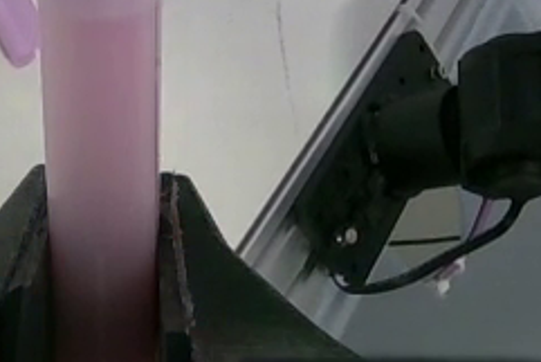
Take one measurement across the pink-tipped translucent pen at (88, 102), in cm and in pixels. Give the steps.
Physical span ≈ 1.4 cm
Edge pixels: (43, 102), (158, 102)
Span in the image = 158 − 43 = 115 px
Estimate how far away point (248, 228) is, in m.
0.50
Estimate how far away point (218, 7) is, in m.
0.53
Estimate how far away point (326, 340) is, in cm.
7.8
